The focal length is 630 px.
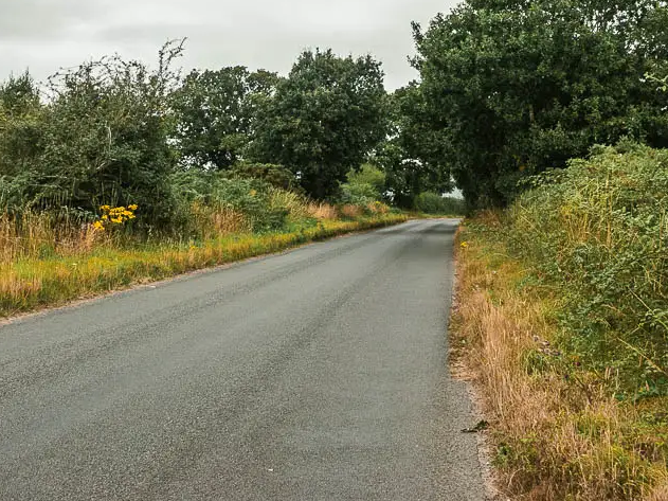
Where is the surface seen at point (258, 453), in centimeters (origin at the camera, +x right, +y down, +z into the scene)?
(-44, 118, 385)

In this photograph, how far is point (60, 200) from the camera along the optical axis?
13409mm

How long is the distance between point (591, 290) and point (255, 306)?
4.49 meters

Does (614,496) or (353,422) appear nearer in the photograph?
(614,496)

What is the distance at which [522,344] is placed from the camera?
557 cm

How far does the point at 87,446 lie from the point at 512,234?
35.3 ft

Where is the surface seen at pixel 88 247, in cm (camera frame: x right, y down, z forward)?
(-462, -8, 1192)

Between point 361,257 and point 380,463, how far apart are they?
1244cm

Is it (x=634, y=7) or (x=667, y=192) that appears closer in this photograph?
(x=667, y=192)

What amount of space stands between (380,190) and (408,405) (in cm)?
5862

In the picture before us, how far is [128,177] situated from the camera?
566 inches

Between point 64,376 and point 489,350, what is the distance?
354cm

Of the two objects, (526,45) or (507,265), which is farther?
(526,45)

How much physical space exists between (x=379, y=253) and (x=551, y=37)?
25.7ft

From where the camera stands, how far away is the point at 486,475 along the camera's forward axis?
372cm

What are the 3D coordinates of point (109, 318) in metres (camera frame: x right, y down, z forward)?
(-2.70, 0.80, 7.71)

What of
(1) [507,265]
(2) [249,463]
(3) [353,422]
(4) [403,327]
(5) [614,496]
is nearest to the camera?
(5) [614,496]

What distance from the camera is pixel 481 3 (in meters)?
20.5

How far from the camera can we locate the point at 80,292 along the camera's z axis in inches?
369

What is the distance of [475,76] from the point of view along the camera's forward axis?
18.5 m

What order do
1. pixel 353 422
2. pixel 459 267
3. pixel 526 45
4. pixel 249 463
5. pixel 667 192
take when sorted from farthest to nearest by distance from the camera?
pixel 526 45
pixel 459 267
pixel 667 192
pixel 353 422
pixel 249 463

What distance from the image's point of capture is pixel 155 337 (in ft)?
22.1

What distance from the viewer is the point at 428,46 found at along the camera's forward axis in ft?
66.4
